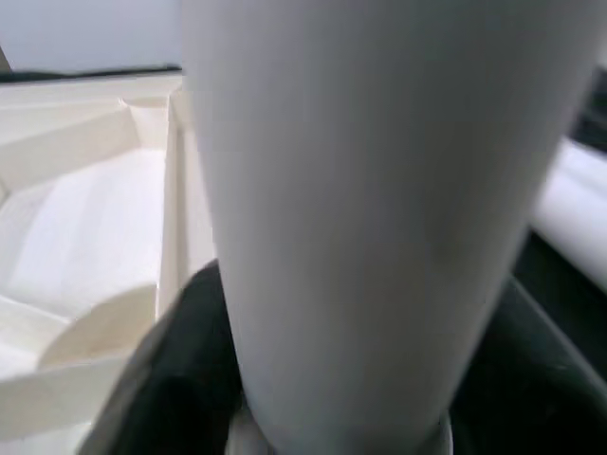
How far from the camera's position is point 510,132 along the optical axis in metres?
0.04

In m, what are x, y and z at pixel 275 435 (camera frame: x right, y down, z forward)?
(-0.005, 0.034, 0.061)

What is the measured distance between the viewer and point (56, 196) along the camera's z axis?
30.3 centimetres

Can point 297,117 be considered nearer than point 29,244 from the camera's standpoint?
Yes

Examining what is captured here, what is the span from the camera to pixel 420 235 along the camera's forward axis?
0.05 m

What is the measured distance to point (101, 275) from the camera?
0.24 meters

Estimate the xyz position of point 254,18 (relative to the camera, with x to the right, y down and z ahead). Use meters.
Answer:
(-0.005, -0.022, 0.041)

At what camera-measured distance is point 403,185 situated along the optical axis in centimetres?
4.5

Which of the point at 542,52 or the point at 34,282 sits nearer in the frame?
the point at 542,52

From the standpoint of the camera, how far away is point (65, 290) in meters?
0.22

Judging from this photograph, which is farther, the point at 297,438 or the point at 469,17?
the point at 297,438

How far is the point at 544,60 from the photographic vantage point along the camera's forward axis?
0.04 m

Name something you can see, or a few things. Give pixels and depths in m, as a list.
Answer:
- leg [359, 190]: 0.046 m

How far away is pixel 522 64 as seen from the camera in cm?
3.9

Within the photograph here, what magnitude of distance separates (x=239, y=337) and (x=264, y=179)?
25 mm

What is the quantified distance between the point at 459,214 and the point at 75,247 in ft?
0.90

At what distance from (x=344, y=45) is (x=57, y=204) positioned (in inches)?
12.66
